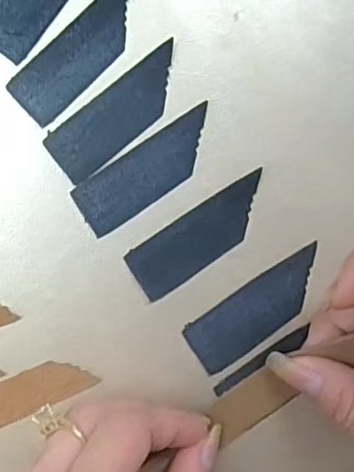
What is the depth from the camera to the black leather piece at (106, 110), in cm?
23.3
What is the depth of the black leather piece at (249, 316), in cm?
23.7
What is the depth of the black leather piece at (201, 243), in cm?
23.4
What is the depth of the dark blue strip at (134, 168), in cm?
23.4
